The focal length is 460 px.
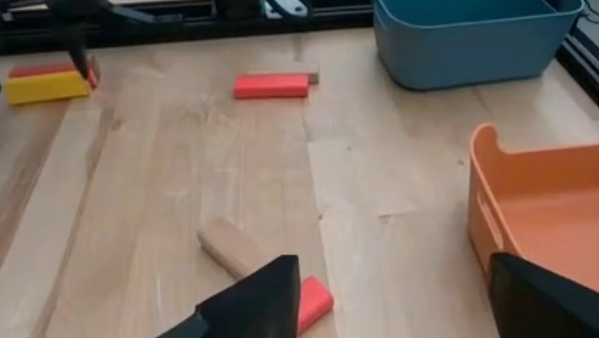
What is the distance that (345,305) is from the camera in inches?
12.05

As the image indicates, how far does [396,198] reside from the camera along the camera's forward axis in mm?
373

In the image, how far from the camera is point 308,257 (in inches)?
13.32

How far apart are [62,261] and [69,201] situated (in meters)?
0.061

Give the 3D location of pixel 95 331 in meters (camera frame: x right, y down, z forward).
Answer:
(-0.131, 0.106, 0.309)

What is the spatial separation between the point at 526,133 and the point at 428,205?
0.457ft

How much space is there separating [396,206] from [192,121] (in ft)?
0.721

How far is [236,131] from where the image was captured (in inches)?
17.72

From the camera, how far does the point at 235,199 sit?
1.263 ft

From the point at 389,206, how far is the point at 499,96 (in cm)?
19.8

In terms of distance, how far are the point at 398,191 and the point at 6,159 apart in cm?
34.7

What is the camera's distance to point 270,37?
0.577 m

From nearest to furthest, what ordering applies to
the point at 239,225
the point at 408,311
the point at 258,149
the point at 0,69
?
the point at 408,311, the point at 239,225, the point at 258,149, the point at 0,69

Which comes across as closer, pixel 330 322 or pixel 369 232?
pixel 330 322

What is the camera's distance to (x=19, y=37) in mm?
571

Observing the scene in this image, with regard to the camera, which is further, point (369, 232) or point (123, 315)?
point (369, 232)

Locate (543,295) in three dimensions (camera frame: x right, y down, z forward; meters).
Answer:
(0.044, 0.023, 0.077)

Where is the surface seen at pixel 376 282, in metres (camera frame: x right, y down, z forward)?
(0.054, 0.080, 0.317)

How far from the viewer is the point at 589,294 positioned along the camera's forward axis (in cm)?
7.6

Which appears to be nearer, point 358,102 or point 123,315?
point 123,315

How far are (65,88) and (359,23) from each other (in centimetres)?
33.7

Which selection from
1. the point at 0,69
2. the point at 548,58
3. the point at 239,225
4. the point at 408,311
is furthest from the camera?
the point at 0,69

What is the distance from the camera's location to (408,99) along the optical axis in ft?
1.542
